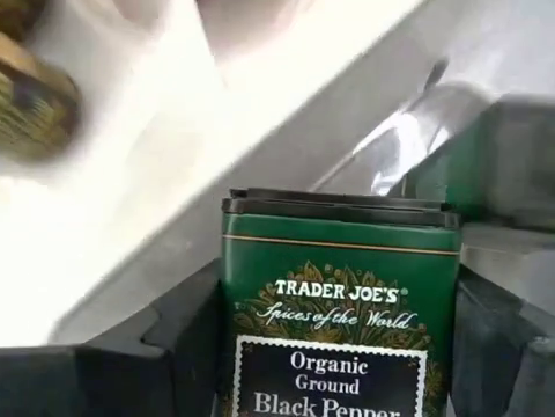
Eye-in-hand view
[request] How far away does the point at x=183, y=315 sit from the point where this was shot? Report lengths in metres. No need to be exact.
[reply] 0.07 m.
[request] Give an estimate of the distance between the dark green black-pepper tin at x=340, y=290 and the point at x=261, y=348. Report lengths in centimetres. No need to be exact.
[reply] 2 cm.
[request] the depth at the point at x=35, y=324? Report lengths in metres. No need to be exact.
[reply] 0.18 m.
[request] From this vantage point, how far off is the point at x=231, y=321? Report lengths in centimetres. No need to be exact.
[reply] 8 cm.
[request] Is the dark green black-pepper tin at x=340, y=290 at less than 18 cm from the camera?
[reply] Yes.
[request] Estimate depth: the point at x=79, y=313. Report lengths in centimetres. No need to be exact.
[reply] 18 cm.
